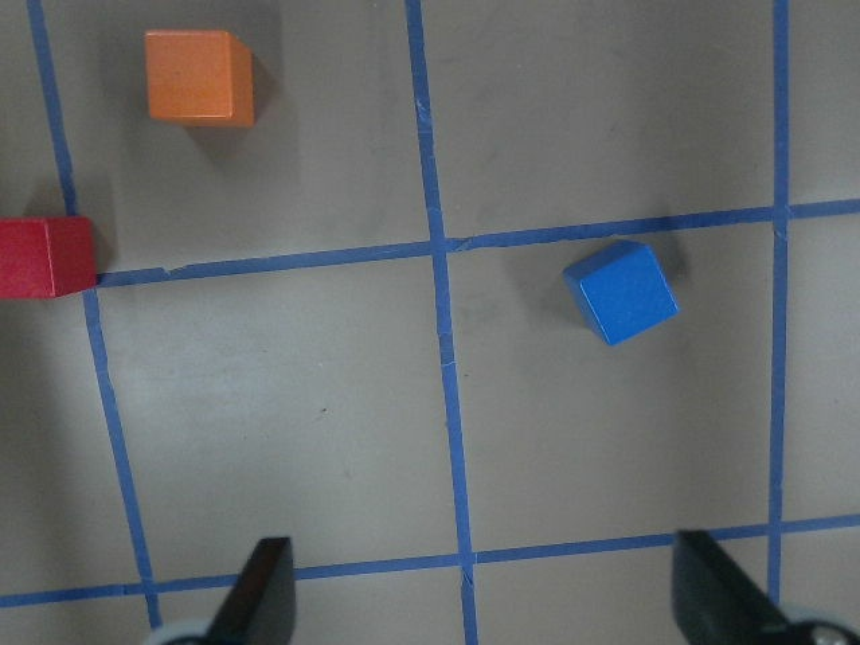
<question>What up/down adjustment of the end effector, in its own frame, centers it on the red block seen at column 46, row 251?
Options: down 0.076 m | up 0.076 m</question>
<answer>up 0.076 m</answer>
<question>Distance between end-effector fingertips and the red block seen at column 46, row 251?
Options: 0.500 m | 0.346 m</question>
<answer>0.346 m</answer>
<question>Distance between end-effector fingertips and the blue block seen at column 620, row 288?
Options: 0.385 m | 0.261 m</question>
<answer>0.261 m</answer>
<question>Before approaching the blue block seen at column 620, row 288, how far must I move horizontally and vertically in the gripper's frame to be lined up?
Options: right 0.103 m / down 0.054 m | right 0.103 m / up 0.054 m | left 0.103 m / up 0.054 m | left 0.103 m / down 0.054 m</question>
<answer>right 0.103 m / up 0.054 m</answer>
